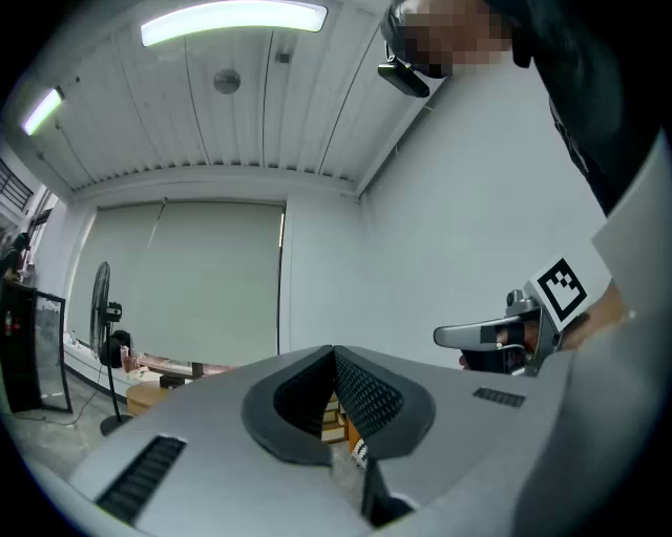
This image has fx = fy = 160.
### Find the depth of point (324,280). Use a full sentence.
The camera sees point (324,280) at a depth of 157 centimeters.

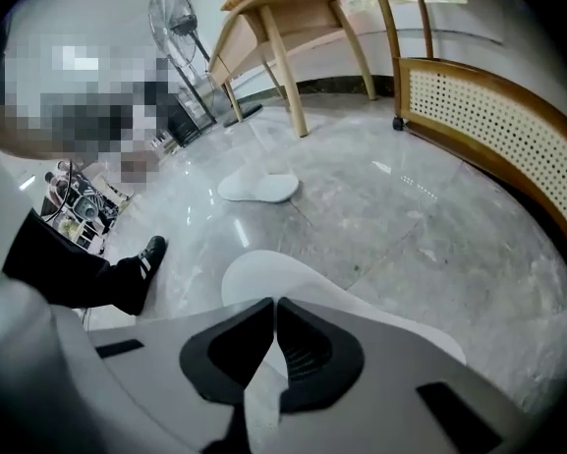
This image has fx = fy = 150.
### Find the depth of point (284,112). Use a full sentence.
The camera sees point (284,112) at a depth of 73 centimeters.

